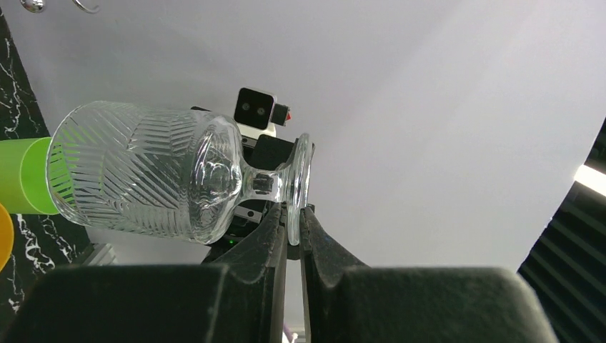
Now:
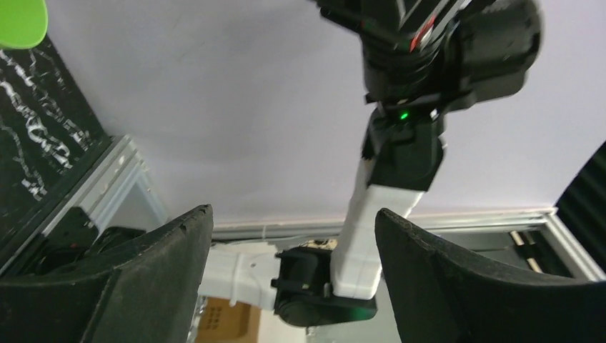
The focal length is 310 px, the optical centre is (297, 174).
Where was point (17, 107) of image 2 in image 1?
[23, 231]
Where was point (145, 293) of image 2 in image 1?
on the gripper
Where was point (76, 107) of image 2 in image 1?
[70, 223]
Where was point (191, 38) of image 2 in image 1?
hidden
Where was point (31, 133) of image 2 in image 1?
[27, 253]
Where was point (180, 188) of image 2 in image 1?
hidden
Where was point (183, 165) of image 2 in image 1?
hidden
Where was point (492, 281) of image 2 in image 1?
on the gripper
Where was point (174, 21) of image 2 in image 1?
hidden
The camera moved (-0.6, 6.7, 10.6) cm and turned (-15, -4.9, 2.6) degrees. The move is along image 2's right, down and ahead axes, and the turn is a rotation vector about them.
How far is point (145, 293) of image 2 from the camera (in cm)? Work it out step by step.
In image 1: it moves with the camera, so can't triangulate
Depth by eye ≈ 8.3 cm
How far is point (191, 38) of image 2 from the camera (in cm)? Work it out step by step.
In image 1: hidden, so can't triangulate
Depth by eye ≈ 49.0 cm
